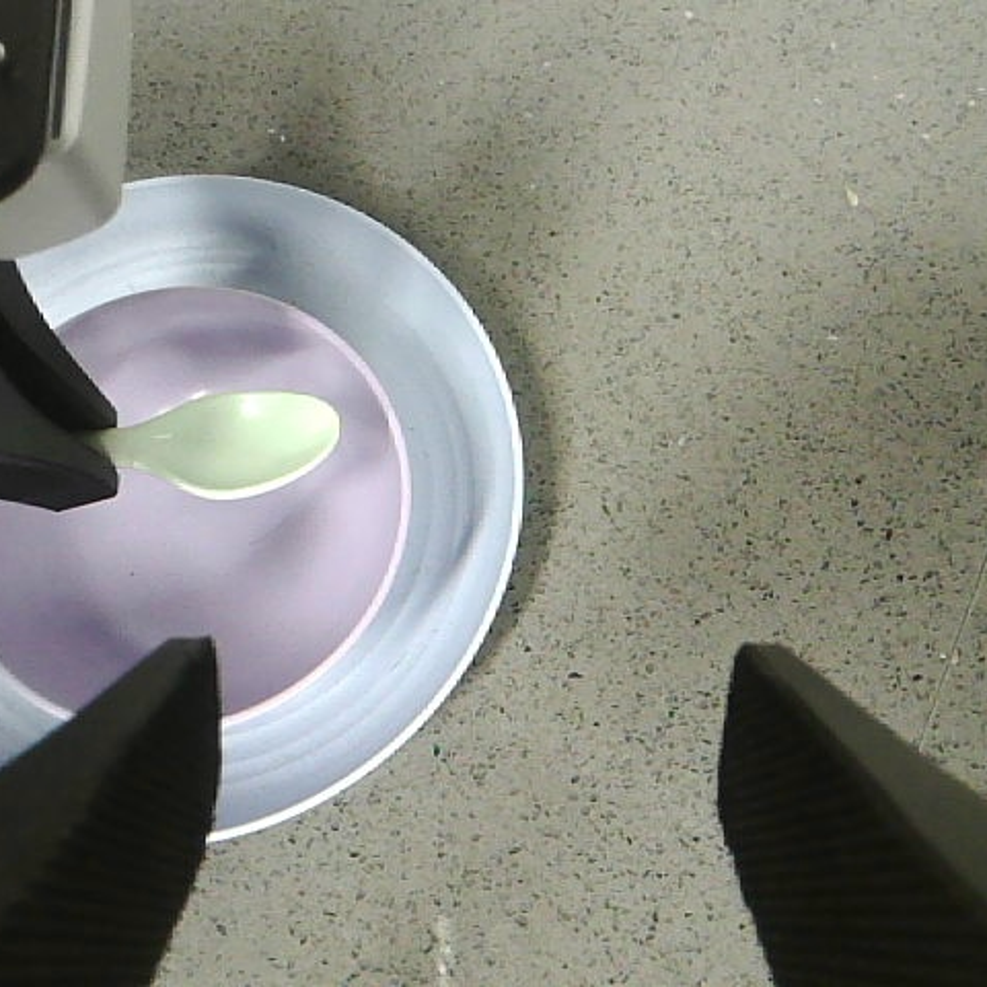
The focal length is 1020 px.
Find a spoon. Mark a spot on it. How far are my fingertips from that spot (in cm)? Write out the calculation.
Where the fingertips would meet: pixel (481, 712), depth ≈ 12.0 cm
Spoon: pixel (225, 447), depth ≈ 27.7 cm
Ahead = object depth − fingertip depth = 27.7 − 12.0 = 15.7 cm
Right of the fingertips ≈ -6.9 cm
Down from the fingertips ≈ -3.3 cm
Distance = √(ahead² + right² + down²) = √(15.7² + (-6.9)² + (-3.3)²) = 17.5 cm
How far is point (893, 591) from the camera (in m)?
0.350
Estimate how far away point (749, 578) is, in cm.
35.2
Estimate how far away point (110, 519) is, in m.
0.346
